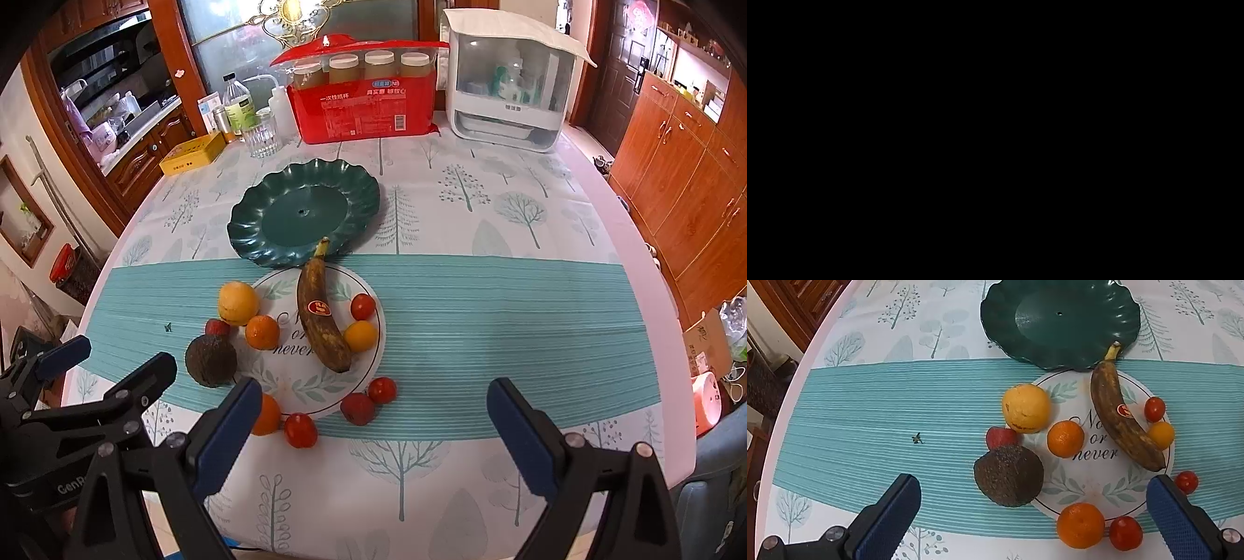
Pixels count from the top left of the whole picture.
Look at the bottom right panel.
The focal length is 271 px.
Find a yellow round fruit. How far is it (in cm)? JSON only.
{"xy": [1027, 408], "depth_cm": 27.3}
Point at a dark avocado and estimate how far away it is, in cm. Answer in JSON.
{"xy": [1009, 475], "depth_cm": 23.2}
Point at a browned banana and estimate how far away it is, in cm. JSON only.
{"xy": [1122, 410], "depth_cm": 28.0}
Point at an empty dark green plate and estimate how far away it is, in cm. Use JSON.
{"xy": [1061, 316], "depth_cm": 39.6}
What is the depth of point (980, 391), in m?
0.341
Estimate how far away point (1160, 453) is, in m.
0.251
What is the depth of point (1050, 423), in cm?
31.4
